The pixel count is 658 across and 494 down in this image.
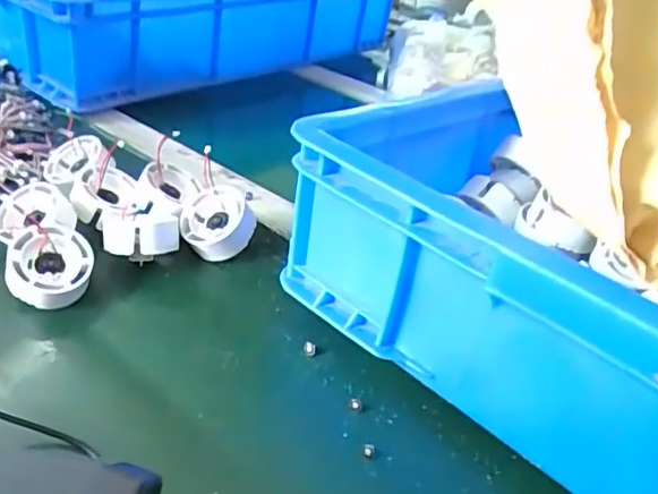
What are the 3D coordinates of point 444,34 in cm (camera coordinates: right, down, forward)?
(16.0, -29.4, 88.2)

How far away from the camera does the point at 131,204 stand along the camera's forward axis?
19.29 inches

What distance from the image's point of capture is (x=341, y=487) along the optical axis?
0.344 meters

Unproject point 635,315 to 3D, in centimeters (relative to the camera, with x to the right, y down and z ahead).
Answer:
(12.1, 2.7, 25.5)

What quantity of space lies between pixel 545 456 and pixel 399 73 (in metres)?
0.577

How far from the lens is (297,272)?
0.428 metres

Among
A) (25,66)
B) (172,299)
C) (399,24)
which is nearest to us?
(172,299)

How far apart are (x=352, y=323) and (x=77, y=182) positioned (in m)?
0.248

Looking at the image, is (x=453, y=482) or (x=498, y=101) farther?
(x=498, y=101)

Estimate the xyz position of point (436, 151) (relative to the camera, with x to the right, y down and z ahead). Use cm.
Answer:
(9.3, -8.3, 55.0)

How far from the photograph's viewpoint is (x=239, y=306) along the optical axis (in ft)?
1.486

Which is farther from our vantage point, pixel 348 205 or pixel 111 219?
pixel 111 219

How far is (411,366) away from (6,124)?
17.90 inches

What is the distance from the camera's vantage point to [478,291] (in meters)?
0.323

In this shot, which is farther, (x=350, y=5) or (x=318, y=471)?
(x=350, y=5)

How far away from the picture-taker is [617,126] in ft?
1.093

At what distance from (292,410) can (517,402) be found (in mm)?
129

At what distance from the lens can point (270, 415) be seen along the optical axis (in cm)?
37.4

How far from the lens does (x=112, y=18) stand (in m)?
0.643

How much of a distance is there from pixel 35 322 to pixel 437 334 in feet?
0.871

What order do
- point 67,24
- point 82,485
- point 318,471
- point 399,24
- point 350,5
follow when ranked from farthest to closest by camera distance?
point 399,24
point 350,5
point 67,24
point 318,471
point 82,485

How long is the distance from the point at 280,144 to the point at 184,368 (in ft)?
1.642

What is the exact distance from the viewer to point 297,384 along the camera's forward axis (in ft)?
1.309
